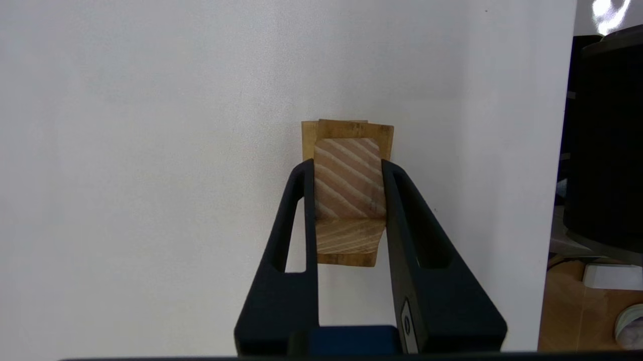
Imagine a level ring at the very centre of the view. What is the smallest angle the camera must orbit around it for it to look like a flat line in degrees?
79°
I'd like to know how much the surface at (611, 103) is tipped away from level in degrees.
88°
